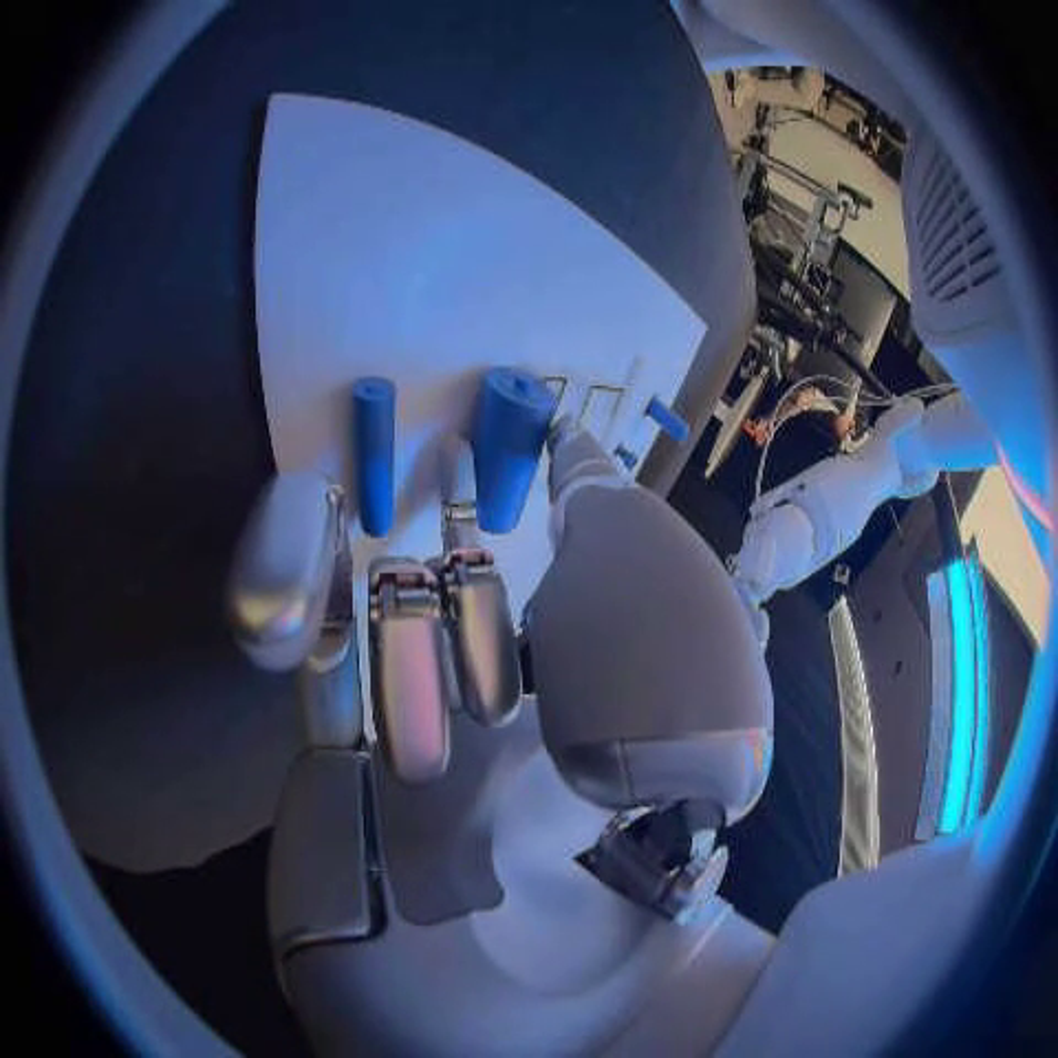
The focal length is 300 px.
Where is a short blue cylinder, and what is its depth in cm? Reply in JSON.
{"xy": [373, 397], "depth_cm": 8.1}
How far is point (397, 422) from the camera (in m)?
0.108
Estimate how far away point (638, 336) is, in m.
0.192
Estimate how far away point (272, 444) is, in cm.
7.7
